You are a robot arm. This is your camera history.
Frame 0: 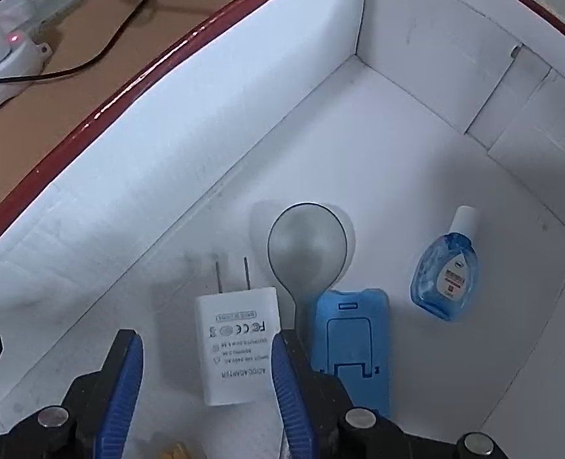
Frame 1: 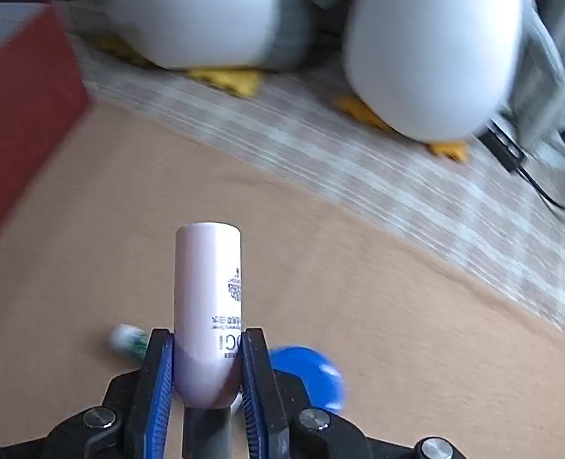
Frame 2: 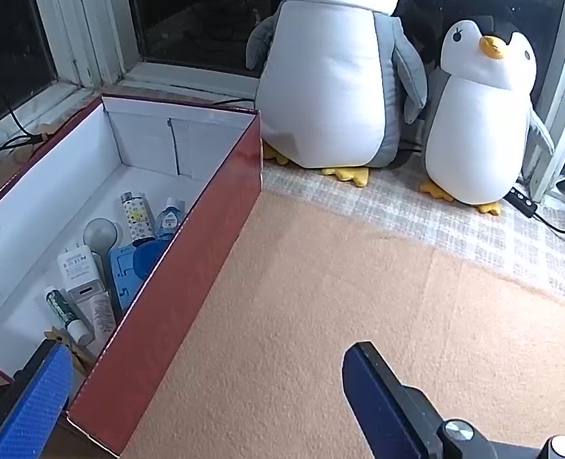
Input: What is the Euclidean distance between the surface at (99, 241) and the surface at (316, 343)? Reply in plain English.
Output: Looks like 9.3 inches.
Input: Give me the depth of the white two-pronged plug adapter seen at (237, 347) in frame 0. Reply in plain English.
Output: Roughly 6.2 inches from the viewpoint.
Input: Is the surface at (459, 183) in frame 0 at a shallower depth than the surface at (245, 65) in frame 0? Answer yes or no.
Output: no
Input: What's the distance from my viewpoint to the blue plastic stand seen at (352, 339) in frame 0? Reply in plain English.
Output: Maybe 7.0 inches.
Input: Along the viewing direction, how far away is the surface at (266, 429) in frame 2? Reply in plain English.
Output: About 10.9 inches.
